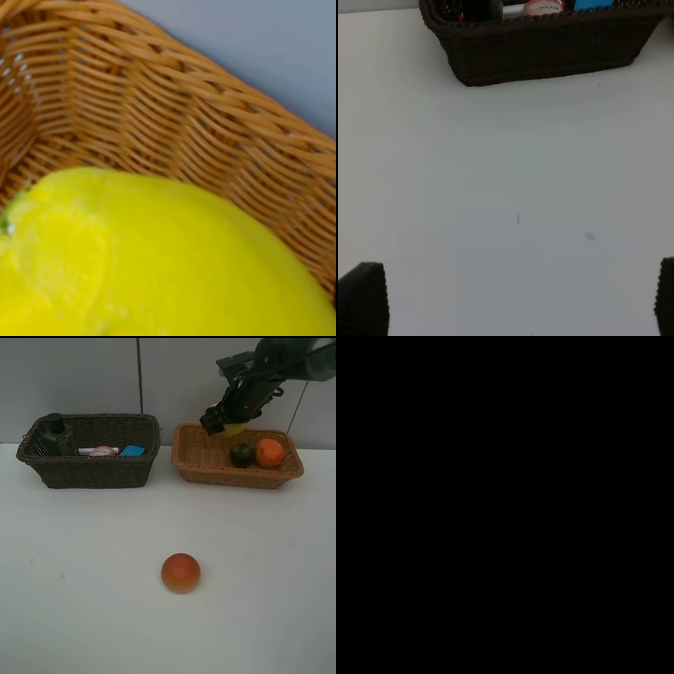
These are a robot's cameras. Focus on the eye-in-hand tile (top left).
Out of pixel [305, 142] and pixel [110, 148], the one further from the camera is pixel [110, 148].
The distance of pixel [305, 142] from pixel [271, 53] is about 4.2 cm.
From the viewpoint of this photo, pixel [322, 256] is 26.0 cm away.
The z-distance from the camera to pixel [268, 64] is 23.2 cm.
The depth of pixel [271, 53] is 22.4 cm.
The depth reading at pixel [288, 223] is 25.8 cm.
